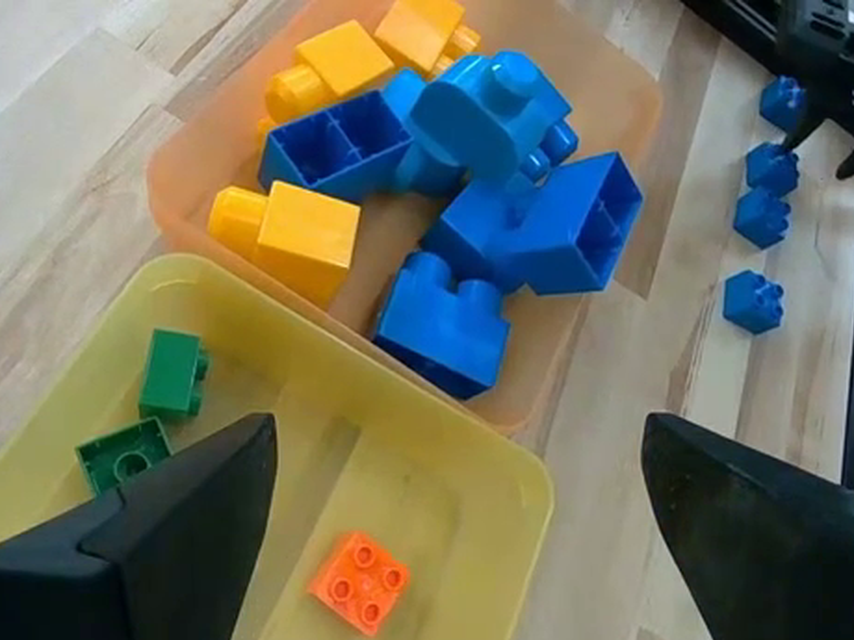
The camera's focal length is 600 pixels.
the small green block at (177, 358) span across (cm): 2.0
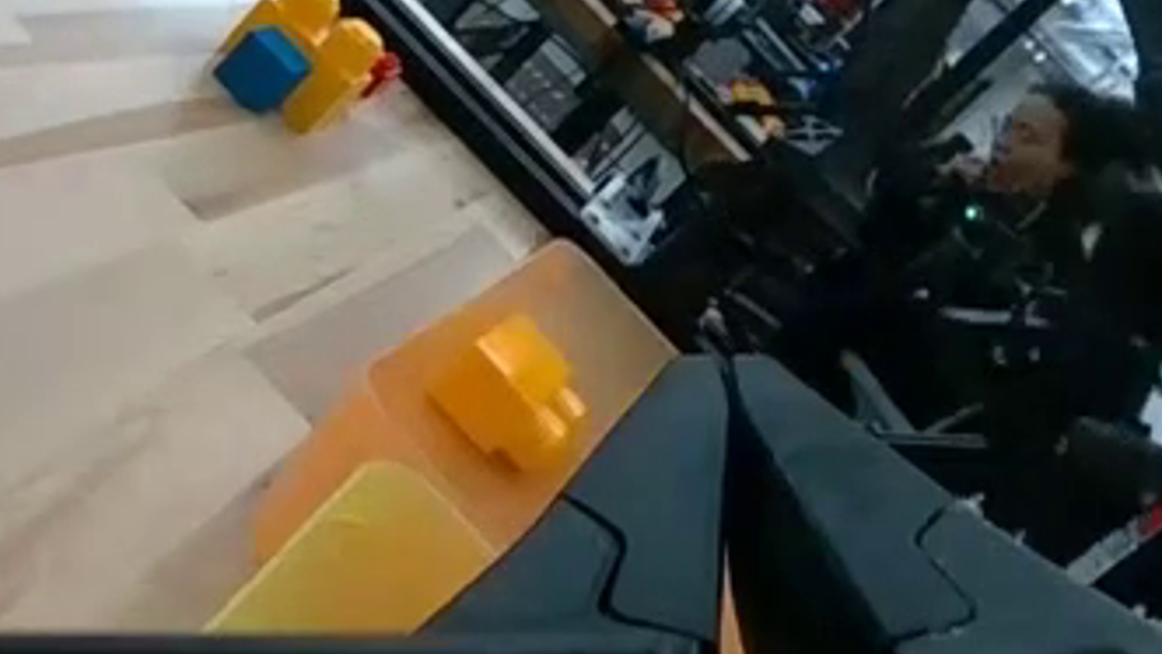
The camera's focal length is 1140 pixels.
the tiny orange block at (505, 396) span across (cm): 5.7
